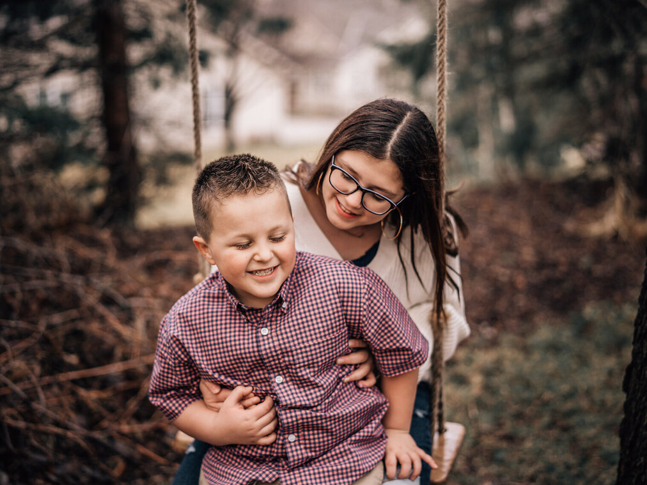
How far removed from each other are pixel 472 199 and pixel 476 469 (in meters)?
4.82

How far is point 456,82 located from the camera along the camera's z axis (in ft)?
33.3

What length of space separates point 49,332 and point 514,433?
9.22ft

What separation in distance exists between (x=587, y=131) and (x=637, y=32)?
125 centimetres

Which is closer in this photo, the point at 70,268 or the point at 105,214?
the point at 70,268

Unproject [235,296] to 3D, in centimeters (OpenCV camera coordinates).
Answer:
(-28, 17, 175)

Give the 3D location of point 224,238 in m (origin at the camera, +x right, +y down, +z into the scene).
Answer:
(-0.29, -0.01, 1.59)

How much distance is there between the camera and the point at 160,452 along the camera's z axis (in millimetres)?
3024

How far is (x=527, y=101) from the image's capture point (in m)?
9.75

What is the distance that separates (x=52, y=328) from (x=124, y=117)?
2872 mm

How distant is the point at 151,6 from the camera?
5.86 metres

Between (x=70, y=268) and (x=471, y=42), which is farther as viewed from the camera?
(x=471, y=42)

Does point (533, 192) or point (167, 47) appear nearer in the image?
point (167, 47)

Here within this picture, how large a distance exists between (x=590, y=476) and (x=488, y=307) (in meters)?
2.33

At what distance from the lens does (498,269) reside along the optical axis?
5681 mm

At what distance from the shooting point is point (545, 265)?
573 centimetres

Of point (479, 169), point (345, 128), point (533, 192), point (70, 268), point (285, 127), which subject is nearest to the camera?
point (345, 128)

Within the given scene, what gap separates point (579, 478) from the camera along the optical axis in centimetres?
284

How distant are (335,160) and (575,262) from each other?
464 cm

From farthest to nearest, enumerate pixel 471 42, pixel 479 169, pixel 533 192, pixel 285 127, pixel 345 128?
pixel 285 127, pixel 479 169, pixel 471 42, pixel 533 192, pixel 345 128

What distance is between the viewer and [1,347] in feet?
9.92

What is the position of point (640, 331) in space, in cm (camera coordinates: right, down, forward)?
(108, 30, 186)

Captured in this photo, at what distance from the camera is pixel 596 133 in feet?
21.7
